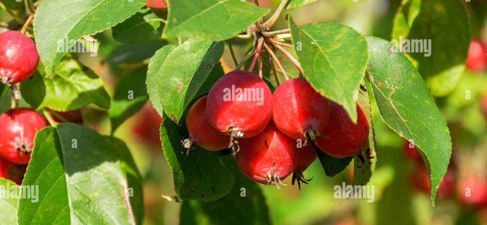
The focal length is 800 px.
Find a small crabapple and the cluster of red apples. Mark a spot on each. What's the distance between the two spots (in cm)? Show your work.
Small crabapple: pixel (239, 105), depth ≈ 30.3 cm
Cluster of red apples: pixel (272, 126), depth ≈ 32.2 cm
Gap in the image plane ≈ 1.6 cm
Depth gap = 32.2 − 30.3 = 1.9 cm
Total distance = √(gap in the image plane² + depth gap²) = √(1.6² + 1.9²) = 2.5 cm
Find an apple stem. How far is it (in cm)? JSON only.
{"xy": [276, 61], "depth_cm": 33.5}
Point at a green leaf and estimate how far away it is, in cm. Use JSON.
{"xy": [409, 107], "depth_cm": 32.9}
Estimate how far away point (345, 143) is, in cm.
31.5
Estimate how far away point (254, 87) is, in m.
0.306
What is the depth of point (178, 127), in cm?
34.5
